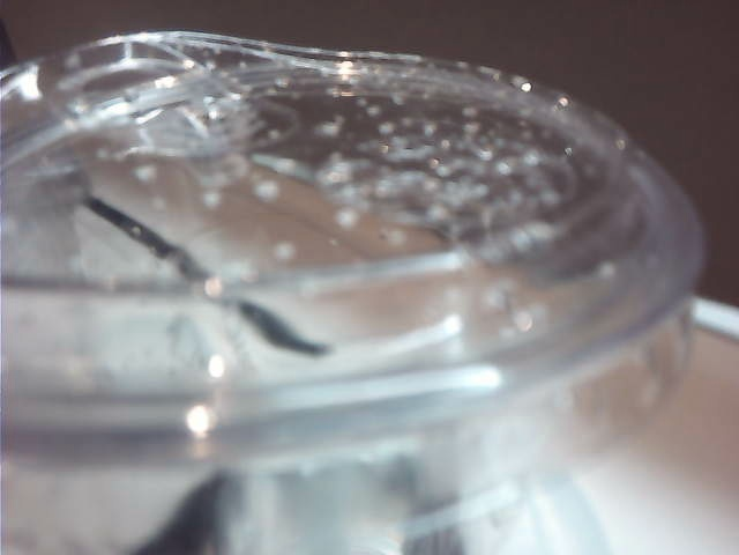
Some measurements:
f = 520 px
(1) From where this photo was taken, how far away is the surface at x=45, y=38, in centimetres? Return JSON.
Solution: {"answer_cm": 66.7}
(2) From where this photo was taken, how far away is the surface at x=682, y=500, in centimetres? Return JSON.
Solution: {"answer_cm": 19.2}
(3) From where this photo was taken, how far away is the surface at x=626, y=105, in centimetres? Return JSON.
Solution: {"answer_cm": 24.3}
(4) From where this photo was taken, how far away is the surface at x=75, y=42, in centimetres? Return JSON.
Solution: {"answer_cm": 61.4}
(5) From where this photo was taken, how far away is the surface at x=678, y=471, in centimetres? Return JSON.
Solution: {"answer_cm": 20.2}
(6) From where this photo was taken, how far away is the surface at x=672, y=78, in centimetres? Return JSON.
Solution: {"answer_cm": 22.6}
